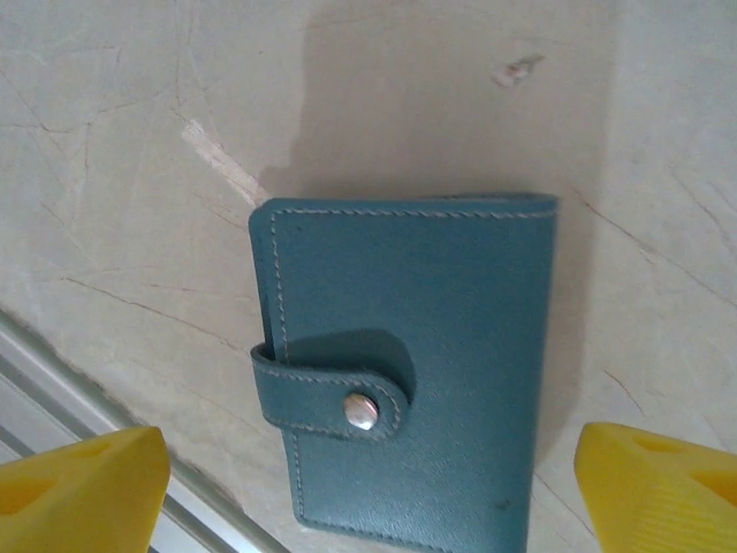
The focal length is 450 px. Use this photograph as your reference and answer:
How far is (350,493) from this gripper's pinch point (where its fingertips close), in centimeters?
4.7

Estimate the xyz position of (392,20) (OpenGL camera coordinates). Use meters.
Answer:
(0.007, 0.061, -0.106)

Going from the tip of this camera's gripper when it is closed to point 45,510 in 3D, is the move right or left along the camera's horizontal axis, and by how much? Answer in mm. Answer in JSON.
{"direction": "left", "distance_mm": 45}

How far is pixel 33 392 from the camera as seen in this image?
0.161m

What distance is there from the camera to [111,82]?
122 mm

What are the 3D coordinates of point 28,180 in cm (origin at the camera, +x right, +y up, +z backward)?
(-10.2, 3.0, -13.7)

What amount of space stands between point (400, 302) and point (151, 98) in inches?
3.42

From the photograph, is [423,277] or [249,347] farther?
[249,347]

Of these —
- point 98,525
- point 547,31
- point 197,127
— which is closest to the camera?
point 98,525

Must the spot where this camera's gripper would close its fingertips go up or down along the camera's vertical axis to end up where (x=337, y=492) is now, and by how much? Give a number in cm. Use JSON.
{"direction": "down", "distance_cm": 2.8}

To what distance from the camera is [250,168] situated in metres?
0.124

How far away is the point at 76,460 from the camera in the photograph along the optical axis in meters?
0.075

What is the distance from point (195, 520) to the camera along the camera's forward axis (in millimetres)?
172

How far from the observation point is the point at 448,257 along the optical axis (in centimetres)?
10.2

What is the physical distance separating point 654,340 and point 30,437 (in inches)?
8.52

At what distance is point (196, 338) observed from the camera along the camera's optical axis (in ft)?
0.478

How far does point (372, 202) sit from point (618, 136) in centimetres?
6.1

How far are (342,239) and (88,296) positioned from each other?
96mm

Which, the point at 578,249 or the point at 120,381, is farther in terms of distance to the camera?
the point at 120,381

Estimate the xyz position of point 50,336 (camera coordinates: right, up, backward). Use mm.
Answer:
(-109, -20, -156)

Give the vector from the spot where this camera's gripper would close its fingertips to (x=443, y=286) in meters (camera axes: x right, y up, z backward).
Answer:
(0.017, 0.033, -0.012)

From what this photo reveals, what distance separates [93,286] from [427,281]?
110mm

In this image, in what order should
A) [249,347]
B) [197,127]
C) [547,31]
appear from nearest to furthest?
[547,31]
[197,127]
[249,347]

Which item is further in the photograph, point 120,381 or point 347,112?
point 120,381

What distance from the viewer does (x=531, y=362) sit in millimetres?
108

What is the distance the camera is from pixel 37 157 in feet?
0.438
